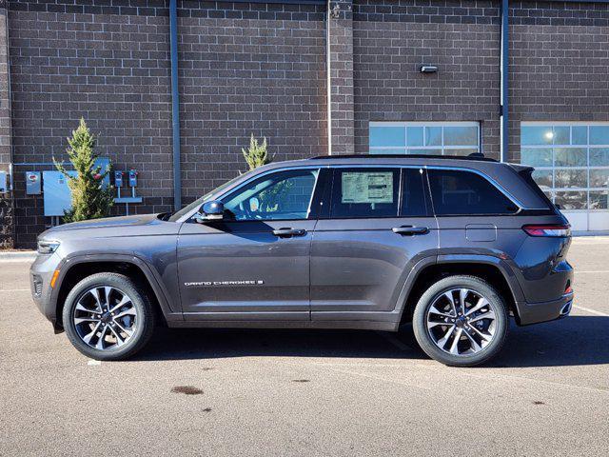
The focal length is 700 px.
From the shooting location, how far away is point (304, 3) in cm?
1920

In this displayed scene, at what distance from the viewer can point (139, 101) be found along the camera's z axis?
18.6 meters

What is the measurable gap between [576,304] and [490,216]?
3669 millimetres

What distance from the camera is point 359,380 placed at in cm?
556

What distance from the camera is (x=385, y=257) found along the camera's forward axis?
5945mm

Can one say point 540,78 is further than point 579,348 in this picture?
Yes

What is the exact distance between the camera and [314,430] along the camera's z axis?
14.4 feet

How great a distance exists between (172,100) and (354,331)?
12730 mm

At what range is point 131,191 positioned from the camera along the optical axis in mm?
18625

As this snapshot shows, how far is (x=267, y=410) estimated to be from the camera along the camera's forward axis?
4.80m

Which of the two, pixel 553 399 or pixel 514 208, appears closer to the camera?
pixel 553 399

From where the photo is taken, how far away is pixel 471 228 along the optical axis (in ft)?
19.5

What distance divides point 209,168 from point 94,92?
3574mm

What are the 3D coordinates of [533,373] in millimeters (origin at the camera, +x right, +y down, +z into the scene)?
(1880, 1192, 5770)

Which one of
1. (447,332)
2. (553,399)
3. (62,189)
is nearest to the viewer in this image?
(553,399)

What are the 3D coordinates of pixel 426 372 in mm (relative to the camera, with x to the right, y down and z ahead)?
(1011, 1192, 5805)

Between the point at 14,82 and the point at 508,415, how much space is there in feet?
54.9

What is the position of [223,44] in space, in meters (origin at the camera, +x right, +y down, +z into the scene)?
(-2.19, -4.97, 18.94)

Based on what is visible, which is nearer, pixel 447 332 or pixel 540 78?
pixel 447 332

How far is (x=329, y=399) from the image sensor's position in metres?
5.05

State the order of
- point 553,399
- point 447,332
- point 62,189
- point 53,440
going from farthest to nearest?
1. point 62,189
2. point 447,332
3. point 553,399
4. point 53,440

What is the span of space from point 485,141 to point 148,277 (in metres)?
15.9

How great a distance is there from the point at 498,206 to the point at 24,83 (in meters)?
15.3
